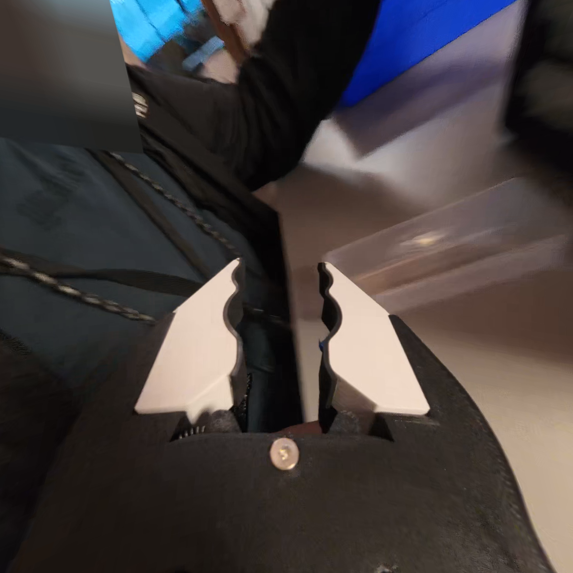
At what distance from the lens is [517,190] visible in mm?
205

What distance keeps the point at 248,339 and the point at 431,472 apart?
9.51 inches

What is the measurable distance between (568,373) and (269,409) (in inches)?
8.86

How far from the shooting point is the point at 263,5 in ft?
13.834

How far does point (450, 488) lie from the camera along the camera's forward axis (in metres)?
0.047

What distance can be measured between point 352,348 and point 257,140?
0.334 m

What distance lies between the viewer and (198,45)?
3707mm

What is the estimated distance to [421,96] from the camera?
332 mm

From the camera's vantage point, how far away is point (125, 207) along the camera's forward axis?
217 millimetres

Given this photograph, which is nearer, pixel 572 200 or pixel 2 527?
pixel 2 527

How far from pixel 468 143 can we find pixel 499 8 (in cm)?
28.7

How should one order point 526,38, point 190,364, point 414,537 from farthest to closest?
1. point 526,38
2. point 190,364
3. point 414,537

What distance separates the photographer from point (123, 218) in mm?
211

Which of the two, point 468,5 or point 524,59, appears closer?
point 524,59

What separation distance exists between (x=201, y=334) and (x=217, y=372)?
0.018 meters

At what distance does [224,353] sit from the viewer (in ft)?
0.251

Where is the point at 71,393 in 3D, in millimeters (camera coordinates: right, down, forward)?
(-131, 65, 148)

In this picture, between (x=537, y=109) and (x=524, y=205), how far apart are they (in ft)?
0.251

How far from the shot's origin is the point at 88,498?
47 mm

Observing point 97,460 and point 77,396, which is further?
point 77,396

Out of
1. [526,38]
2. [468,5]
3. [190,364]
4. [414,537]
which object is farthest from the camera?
[468,5]

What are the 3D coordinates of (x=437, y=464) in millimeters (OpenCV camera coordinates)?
(33, 39, 53)

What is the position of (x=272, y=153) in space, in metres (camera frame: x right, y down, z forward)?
(-0.020, -0.186, 0.341)
